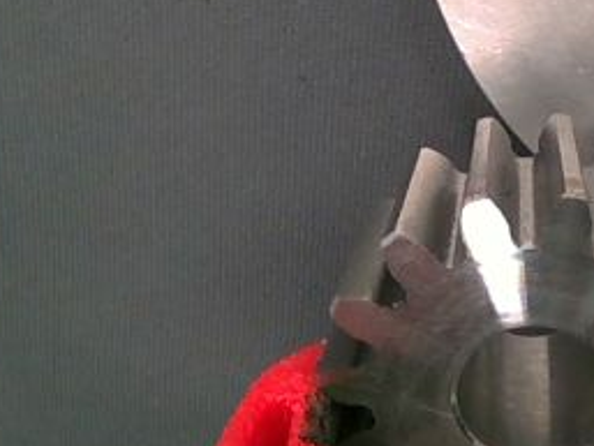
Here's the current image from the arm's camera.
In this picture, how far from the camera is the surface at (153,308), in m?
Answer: Roughly 0.182 meters
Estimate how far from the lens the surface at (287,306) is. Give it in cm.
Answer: Roughly 17.2 centimeters
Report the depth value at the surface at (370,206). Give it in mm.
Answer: Roughly 157 millimeters
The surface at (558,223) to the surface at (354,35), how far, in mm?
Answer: Roughly 74 millimeters
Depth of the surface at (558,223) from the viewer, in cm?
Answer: Roughly 7.8 centimeters
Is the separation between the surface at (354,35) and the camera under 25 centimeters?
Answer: Yes
